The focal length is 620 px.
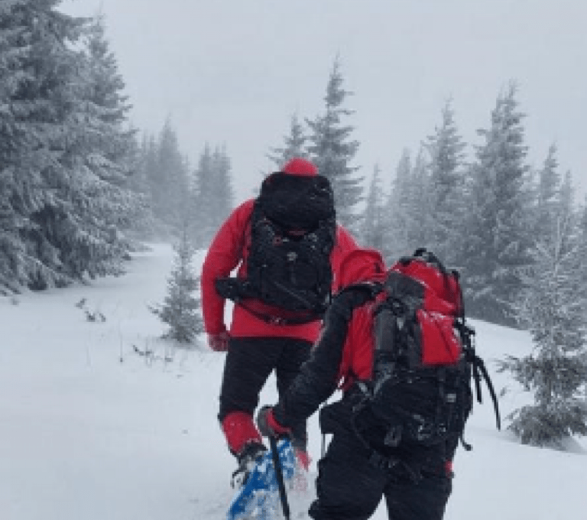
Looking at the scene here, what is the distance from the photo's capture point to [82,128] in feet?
60.2

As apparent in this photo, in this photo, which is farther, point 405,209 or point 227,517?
point 405,209

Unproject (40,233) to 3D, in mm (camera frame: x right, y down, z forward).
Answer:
(-7604, -791, 18578)

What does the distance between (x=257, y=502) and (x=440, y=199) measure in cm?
3372

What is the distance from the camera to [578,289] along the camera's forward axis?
12297 mm

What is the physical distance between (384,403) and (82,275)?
20.6m

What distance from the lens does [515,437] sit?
9.91 metres

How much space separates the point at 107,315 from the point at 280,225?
12691 mm

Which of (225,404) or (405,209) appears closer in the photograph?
(225,404)

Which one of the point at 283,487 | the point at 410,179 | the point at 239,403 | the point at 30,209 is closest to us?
the point at 283,487

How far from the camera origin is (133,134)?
3388 cm

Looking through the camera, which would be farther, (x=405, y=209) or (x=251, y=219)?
(x=405, y=209)

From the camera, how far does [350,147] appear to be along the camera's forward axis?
3097cm

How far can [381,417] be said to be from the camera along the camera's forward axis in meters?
3.06

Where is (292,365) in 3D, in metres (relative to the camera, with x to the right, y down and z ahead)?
(-0.01, 0.80, 4.72)

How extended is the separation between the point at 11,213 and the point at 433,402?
16086mm

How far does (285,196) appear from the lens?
4.39 meters

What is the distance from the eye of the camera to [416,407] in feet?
9.96

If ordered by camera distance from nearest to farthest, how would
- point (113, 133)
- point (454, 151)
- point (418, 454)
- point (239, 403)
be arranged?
point (418, 454)
point (239, 403)
point (113, 133)
point (454, 151)

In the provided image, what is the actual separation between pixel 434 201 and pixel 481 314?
303 inches

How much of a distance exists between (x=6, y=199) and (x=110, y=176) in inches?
305

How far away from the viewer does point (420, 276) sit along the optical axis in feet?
10.9

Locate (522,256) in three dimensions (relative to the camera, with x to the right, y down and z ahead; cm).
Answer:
(1134, -17, 3066)
